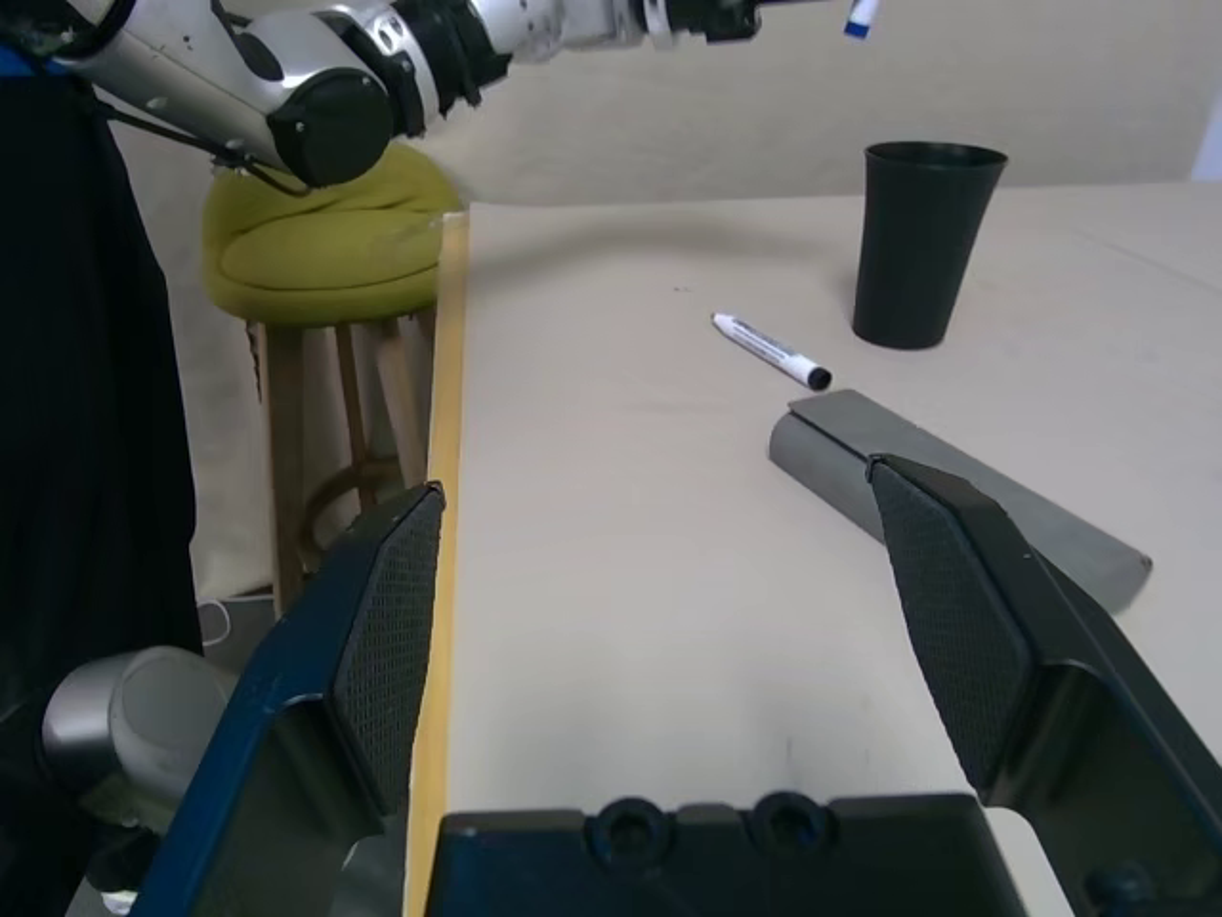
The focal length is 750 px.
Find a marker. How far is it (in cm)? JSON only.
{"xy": [799, 367], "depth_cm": 45.2}
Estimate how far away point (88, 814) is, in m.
0.337
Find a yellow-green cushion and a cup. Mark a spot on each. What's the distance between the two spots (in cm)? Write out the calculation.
Yellow-green cushion: at (346, 253), depth ~ 85.7 cm
Cup: at (927, 190), depth ~ 43.2 cm
Offset across the image ~ 48.6 cm
Depth offset = 85.7 - 43.2 = 42.5 cm
Total distance = sqrt(offset across the image**2 + depth offset**2) = sqrt(48.6**2 + 42.5**2) = 64.6 cm
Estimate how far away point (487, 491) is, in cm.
36.5
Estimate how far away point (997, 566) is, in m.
0.093
